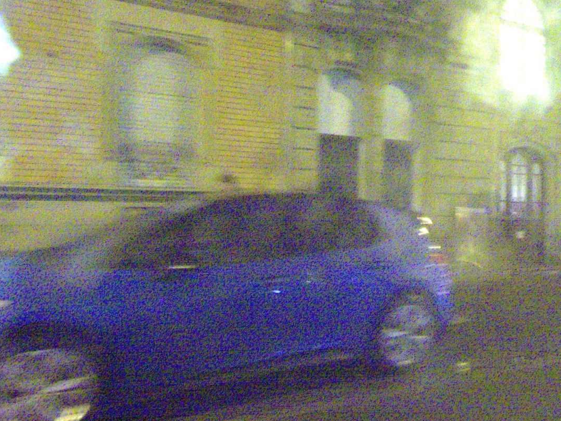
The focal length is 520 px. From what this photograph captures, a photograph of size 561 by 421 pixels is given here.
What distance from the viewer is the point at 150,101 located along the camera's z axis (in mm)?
7622

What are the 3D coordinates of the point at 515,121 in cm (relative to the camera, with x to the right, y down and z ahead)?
(488, -179, 1012)

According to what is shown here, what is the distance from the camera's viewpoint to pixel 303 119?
26.8ft

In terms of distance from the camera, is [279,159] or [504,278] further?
[504,278]

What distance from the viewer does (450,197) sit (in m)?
9.35

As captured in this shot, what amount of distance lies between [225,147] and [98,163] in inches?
66.6

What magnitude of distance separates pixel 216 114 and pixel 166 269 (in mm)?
4540

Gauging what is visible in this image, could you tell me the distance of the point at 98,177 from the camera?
717 centimetres

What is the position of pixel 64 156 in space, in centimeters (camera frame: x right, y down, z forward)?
(-268, -65, 702)

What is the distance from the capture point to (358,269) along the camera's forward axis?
4224 mm

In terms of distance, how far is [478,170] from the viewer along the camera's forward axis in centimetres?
955

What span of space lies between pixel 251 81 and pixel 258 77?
13 centimetres

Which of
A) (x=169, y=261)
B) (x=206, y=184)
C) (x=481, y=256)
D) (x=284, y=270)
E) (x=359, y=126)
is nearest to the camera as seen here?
(x=169, y=261)

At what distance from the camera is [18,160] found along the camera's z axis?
22.6 ft

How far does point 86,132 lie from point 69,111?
310mm

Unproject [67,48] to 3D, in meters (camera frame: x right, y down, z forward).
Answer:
(-2.65, -1.97, 7.00)

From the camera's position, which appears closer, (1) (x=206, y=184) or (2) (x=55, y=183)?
(2) (x=55, y=183)

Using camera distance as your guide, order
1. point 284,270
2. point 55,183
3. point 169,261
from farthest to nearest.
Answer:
point 55,183, point 284,270, point 169,261

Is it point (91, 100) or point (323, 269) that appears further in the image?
point (91, 100)

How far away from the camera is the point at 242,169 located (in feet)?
25.9

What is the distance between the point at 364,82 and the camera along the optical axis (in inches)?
344

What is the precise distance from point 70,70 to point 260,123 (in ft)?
8.39

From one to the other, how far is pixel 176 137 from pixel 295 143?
177cm
